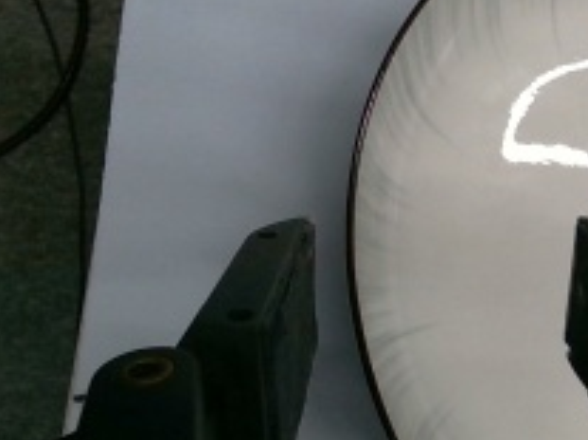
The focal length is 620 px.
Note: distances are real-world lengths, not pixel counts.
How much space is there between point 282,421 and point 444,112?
0.314ft

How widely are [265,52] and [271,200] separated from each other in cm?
3.6

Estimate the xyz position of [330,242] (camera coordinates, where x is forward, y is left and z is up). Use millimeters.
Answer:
(150, -9, -6)

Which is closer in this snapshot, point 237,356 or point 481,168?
point 237,356

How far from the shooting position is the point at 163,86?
5.89 inches

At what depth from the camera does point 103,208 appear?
143 millimetres

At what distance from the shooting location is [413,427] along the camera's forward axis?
0.441 ft

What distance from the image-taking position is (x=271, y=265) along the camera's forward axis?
0.092 metres

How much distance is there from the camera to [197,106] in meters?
0.150

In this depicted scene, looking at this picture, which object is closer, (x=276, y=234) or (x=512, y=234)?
(x=276, y=234)

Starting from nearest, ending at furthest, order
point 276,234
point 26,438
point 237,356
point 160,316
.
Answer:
point 237,356, point 276,234, point 160,316, point 26,438

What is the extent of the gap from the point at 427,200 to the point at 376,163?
1.9cm

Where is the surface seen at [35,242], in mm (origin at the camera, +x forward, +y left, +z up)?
(756, 286, -28)

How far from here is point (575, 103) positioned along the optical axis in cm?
16.2

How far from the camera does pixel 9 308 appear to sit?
73.9 cm

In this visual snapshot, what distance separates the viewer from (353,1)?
16.1 centimetres

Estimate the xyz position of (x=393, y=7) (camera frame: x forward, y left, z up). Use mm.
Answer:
(163, -26, 55)

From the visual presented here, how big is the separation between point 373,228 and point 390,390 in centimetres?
3.8

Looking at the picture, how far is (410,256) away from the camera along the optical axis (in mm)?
149

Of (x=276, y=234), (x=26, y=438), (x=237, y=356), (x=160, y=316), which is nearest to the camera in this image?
(x=237, y=356)

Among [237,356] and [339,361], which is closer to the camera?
[237,356]

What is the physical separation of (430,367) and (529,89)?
0.256ft

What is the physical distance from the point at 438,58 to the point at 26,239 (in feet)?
2.285
